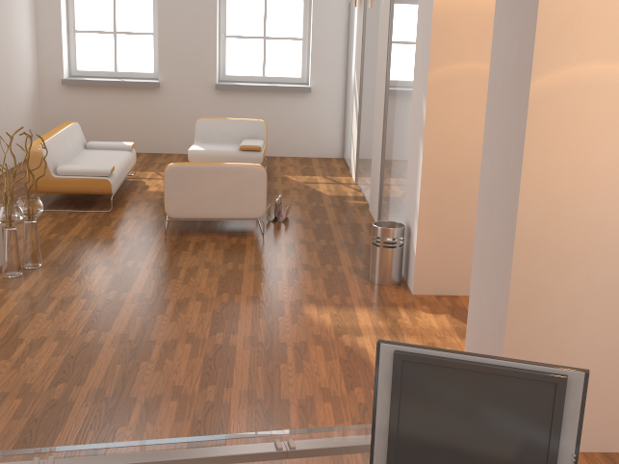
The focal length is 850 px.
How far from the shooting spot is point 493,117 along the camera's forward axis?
4192 millimetres

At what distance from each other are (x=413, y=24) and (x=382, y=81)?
1569 millimetres

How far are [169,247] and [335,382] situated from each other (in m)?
3.00

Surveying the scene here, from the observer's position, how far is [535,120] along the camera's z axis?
3.66 metres

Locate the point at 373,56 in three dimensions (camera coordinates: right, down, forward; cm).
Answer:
(69, -187, 912)

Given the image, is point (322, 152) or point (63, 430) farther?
point (322, 152)

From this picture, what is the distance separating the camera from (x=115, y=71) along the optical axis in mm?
12187

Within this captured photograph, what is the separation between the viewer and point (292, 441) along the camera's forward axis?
8.25 ft

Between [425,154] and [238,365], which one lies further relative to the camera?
[425,154]

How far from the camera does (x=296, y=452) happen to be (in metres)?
2.45

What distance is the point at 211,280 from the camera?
647 centimetres

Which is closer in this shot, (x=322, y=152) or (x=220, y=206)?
(x=220, y=206)

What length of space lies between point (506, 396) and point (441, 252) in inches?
165

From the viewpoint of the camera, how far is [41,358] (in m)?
4.92

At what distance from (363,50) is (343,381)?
618 centimetres

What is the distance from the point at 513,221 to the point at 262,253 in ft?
12.1

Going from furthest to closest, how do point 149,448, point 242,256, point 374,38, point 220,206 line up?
1. point 374,38
2. point 220,206
3. point 242,256
4. point 149,448

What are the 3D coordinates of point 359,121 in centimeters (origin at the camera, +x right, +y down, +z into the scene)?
(61, -133, 1035)

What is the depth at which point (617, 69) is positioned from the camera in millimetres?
3617

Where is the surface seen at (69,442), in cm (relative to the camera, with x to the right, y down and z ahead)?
(-112, 98, 398)

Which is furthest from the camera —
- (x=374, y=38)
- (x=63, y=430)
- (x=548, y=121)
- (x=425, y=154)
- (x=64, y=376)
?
(x=374, y=38)

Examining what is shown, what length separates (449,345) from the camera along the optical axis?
5347mm

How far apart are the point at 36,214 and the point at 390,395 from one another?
193 inches
